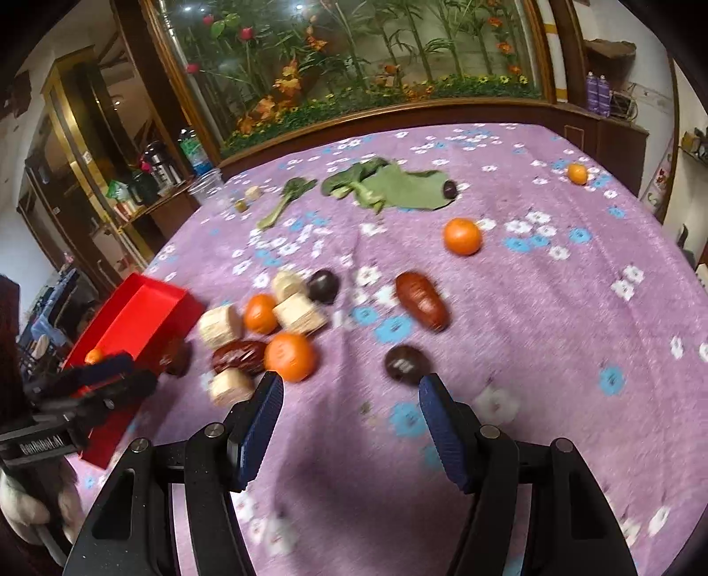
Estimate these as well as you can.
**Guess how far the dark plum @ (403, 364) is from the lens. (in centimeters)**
Approximately 15.0 cm.

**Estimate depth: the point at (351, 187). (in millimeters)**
Around 359 mm.

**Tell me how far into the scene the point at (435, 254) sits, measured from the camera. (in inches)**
Depth: 9.0 in.

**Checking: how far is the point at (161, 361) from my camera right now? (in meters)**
Maybe 0.208 m.

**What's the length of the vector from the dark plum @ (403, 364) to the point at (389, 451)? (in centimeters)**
It comes to 5.0 cm.

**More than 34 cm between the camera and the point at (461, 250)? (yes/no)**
No

